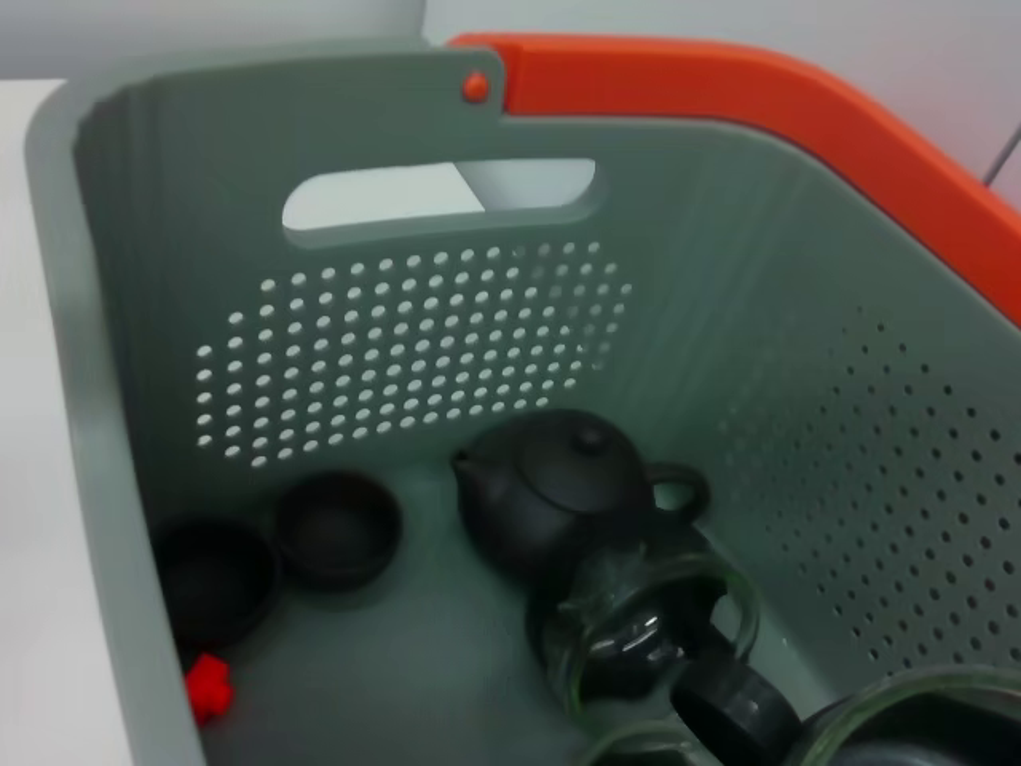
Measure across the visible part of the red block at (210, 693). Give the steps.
True size ≈ 2.0 cm
Opposite edges: (203, 655), (215, 716)
Size in the image = √((215 − 203)² + (716 − 655)²) = 62 px
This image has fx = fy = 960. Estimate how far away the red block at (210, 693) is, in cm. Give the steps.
Distance from the camera = focal length × true size / size in the image = 960 × 2.0 / 62 = 31.0 cm
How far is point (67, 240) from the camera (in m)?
0.19
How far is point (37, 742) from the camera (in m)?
0.30
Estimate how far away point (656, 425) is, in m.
0.43
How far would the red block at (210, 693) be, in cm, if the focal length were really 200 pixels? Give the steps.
Distance from the camera = focal length × true size / size in the image = 200 × 2.0 / 62 = 6.5 cm
